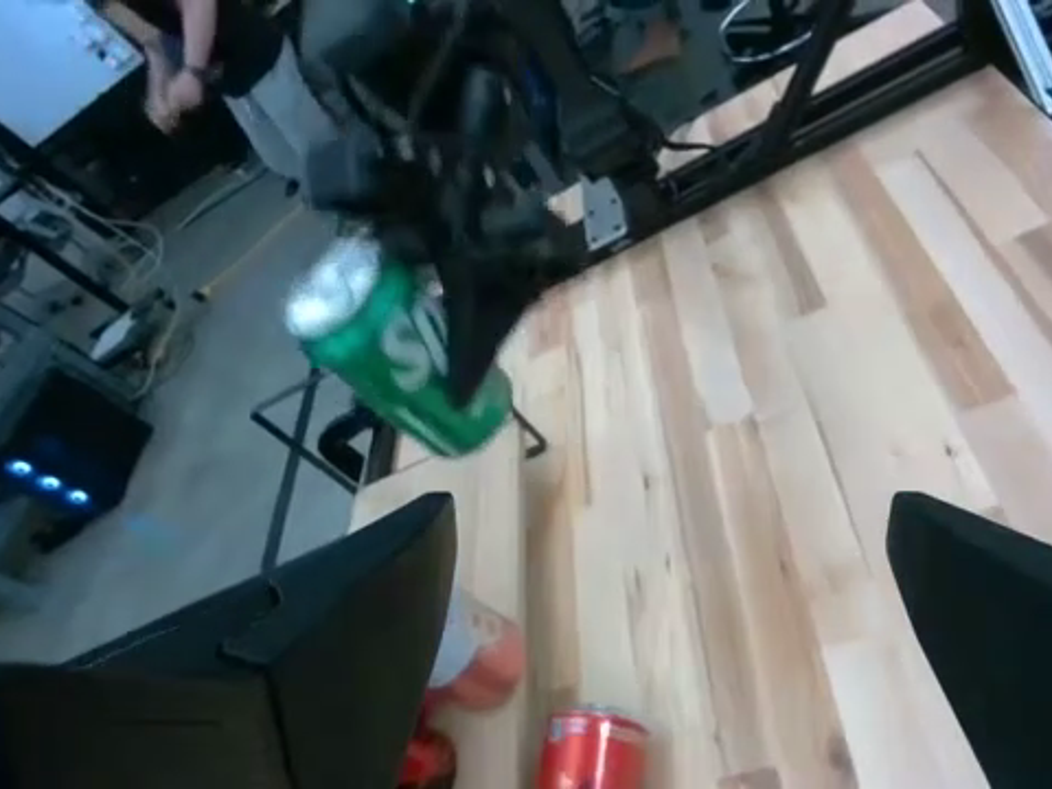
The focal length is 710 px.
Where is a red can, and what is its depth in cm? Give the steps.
Pixel: (592, 752)
Opposite edges: (544, 747), (645, 747)
Span in the image = 645 - 544 = 101 px
Real span ≈ 6.2 cm
Depth = focal length · real span / span in the image = 710 · 6.2 / 101 = 43.6 cm
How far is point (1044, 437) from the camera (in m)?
0.46
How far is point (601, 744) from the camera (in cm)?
42.3
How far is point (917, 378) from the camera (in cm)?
52.6
